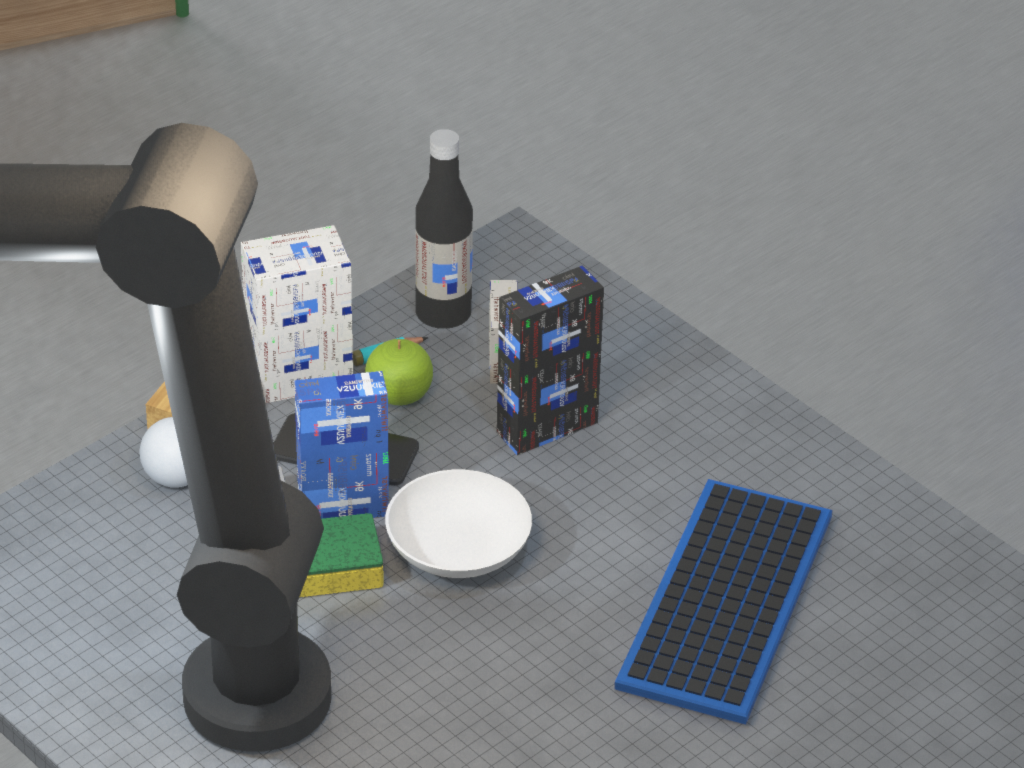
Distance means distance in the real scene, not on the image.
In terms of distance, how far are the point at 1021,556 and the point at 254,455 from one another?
0.84 meters

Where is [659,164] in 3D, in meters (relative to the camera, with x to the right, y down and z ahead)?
(0.222, -0.331, 5.099)

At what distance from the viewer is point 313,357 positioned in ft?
11.42

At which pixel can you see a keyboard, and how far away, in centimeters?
[724,601], 327.1 centimeters

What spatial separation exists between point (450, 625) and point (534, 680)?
108mm

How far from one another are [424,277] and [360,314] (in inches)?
3.74

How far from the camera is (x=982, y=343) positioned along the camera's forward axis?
4800 millimetres

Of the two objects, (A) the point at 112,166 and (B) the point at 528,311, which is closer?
(A) the point at 112,166

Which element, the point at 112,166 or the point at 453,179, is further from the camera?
the point at 453,179

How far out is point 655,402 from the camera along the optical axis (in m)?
3.51

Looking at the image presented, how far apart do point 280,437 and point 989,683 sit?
0.76 m

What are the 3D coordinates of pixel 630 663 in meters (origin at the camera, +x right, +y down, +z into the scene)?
(0.112, 0.265, 3.211)

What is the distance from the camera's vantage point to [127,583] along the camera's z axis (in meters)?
3.30

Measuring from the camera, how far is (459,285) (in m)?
3.56

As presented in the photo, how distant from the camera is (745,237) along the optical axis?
4.97m

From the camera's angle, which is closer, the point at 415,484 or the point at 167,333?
the point at 167,333

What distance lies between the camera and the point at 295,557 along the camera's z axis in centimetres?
303.3

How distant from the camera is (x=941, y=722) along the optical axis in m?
3.18

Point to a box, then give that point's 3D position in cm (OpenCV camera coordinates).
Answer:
(549, 359), at (3.8, -2.5, 338.6)
